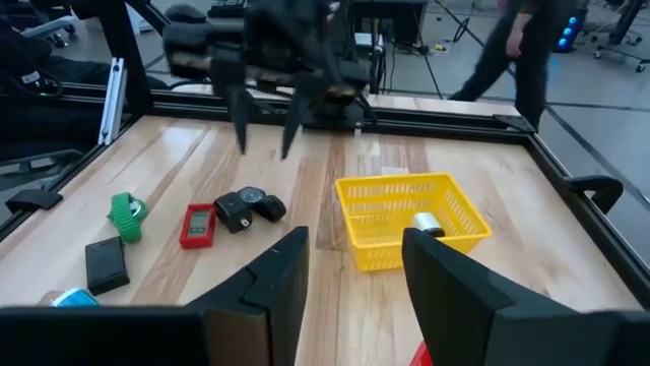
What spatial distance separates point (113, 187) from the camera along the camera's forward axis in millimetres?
465

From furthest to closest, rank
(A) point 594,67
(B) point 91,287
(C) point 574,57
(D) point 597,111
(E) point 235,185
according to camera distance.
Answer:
(C) point 574,57 → (A) point 594,67 → (D) point 597,111 → (E) point 235,185 → (B) point 91,287

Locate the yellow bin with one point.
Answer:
(407,219)

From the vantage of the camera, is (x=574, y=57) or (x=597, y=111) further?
(x=574, y=57)

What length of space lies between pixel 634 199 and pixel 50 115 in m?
2.731

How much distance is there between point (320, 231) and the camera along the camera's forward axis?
421 millimetres

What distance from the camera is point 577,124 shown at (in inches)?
105.32

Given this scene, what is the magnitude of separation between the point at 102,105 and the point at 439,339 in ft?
2.452

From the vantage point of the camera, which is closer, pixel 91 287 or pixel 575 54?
pixel 91 287

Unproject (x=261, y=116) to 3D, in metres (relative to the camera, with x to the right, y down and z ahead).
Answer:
(-0.117, -0.126, 0.619)

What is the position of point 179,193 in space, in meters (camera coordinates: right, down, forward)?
(-0.203, 0.013, 0.463)

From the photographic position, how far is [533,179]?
1.730ft

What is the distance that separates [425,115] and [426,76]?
2932 millimetres

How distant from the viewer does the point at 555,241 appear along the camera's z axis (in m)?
0.423

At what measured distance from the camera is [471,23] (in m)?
4.737

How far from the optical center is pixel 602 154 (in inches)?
92.08

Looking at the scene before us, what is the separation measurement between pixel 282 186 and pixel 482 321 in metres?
0.435

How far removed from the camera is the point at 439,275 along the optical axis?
3.09 inches
